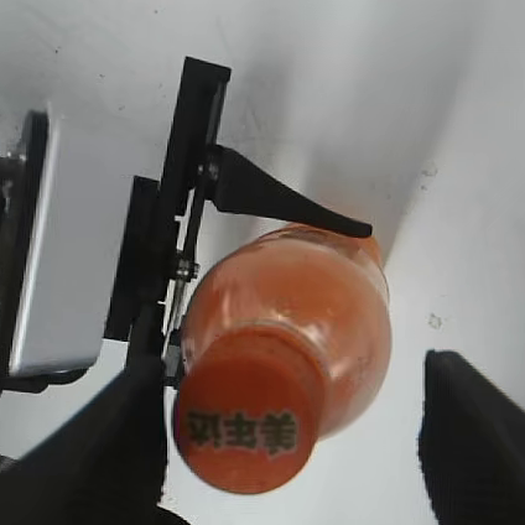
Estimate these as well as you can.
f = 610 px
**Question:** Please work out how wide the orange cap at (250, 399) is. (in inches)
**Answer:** It's about 1.1 in across.

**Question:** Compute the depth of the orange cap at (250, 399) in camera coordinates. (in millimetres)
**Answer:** It's about 116 mm away.

